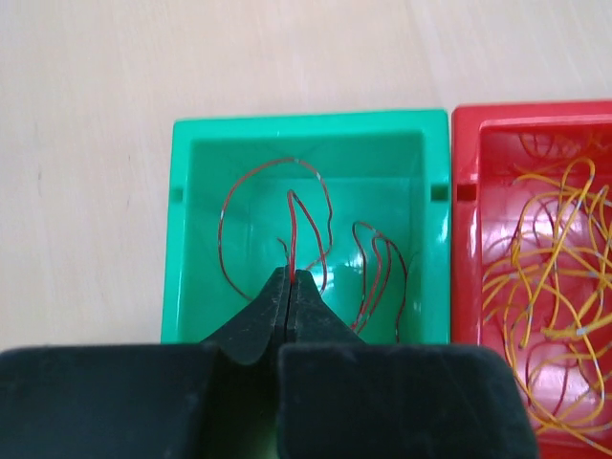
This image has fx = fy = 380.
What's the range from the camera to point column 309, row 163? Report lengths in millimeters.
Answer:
202
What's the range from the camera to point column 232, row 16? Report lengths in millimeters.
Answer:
256
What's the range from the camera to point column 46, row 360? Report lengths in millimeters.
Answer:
33
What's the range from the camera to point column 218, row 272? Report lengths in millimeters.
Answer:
188
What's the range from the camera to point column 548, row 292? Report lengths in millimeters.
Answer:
197
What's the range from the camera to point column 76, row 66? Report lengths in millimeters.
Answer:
280
